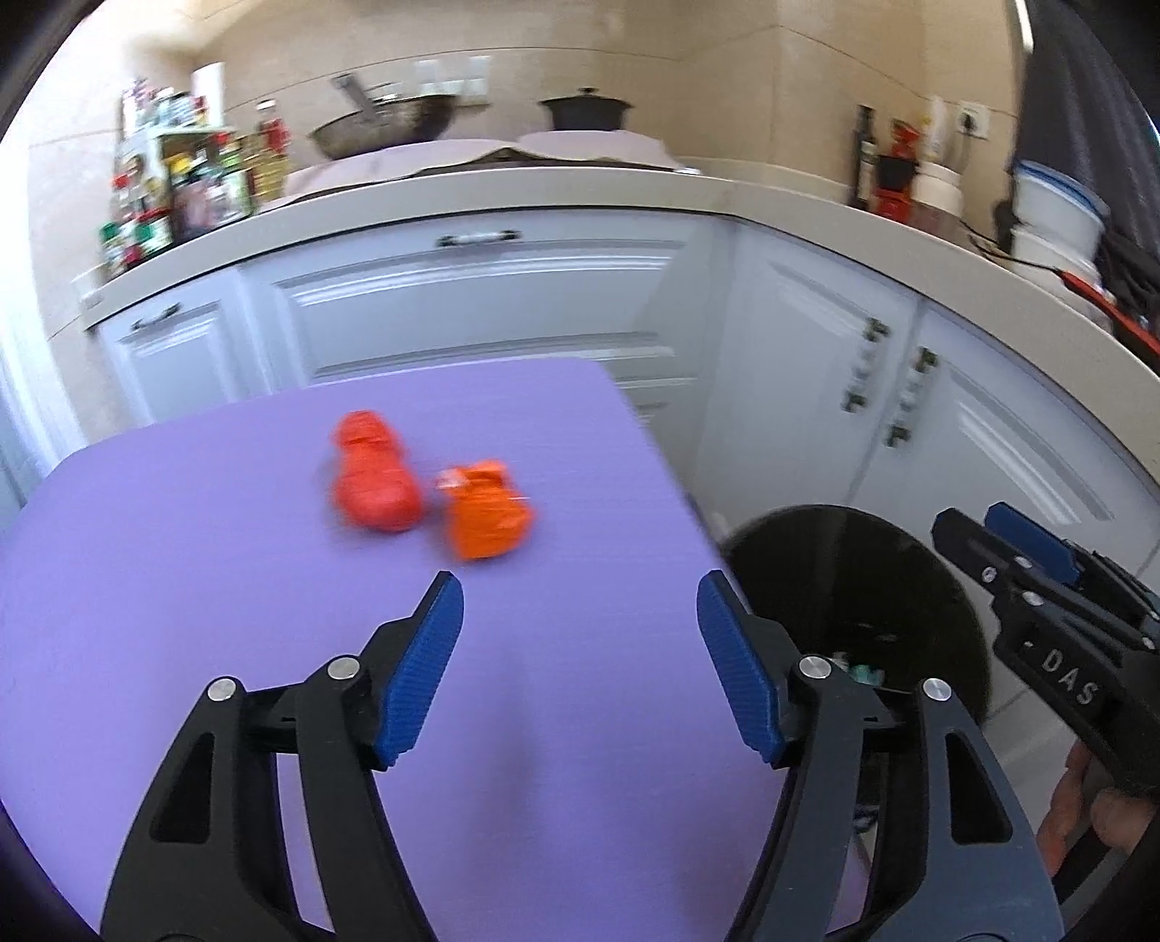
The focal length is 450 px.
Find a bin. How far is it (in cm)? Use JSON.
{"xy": [855, 580], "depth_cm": 36.3}
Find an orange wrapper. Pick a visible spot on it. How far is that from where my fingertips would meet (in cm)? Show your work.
Where the fingertips would meet: pixel (581, 585), depth ~ 13.1 cm
Orange wrapper: pixel (483, 512), depth ~ 20.9 cm
Forward = object depth - fingertip depth = 20.9 - 13.1 = 7.8 cm
Right of the fingertips ~ -4.7 cm
Down from the fingertips ~ -1.4 cm
Distance = sqrt(forward**2 + right**2 + down**2) = sqrt(7.8**2 + (-4.7)**2 + (-1.4)**2) = 9.2 cm
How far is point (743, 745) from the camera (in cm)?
14.6
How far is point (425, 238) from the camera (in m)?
0.560
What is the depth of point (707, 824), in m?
0.121
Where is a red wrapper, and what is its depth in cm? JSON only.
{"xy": [373, 484], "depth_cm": 21.7}
